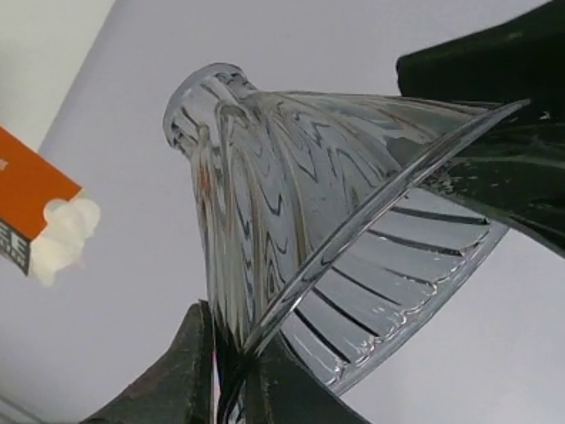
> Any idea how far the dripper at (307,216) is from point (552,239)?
7.8 centimeters
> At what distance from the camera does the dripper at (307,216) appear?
11.6 centimeters
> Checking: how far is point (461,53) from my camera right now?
14.4 centimeters
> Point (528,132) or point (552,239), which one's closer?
Point (528,132)
